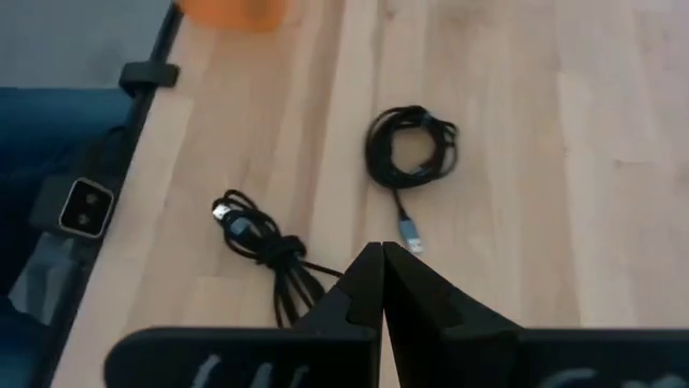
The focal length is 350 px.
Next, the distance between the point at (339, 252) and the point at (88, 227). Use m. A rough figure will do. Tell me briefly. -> Looks like 0.21 metres.
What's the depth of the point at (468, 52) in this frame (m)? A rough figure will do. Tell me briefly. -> 0.37 metres.
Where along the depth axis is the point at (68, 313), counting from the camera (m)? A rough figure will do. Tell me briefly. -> 0.29 metres or so.
